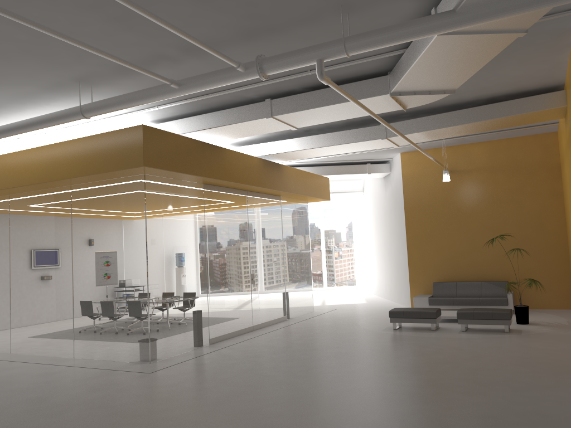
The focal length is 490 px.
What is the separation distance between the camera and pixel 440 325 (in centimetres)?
1087

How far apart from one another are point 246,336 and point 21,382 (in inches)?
178

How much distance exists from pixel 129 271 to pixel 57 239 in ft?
6.50

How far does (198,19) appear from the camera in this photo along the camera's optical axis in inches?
224

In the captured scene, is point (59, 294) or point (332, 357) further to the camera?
point (59, 294)

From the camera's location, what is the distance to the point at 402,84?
714 cm

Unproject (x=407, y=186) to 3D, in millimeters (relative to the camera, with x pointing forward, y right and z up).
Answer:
(14298, 3539, 782)

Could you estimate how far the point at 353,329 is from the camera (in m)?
10.9

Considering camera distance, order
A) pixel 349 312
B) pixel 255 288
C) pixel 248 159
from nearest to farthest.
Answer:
pixel 248 159
pixel 255 288
pixel 349 312

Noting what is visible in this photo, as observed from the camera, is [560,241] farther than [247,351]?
Yes

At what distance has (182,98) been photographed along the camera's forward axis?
847 centimetres

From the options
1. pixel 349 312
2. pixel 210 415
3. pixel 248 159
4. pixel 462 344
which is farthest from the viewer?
pixel 349 312

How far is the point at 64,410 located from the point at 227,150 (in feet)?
19.1

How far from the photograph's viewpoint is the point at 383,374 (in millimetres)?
6947

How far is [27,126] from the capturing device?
26.2 ft

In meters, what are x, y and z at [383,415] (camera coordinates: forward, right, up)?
(5.27, 1.04, -2.15)

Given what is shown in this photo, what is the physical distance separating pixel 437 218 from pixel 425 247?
88 centimetres

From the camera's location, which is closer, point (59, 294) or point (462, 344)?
point (462, 344)

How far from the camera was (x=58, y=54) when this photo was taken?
643 centimetres

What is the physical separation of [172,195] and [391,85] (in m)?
4.48

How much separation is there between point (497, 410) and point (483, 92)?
19.3 ft

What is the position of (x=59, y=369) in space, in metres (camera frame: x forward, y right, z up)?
(8.36, -3.82, -2.63)

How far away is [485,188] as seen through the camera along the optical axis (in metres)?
13.3
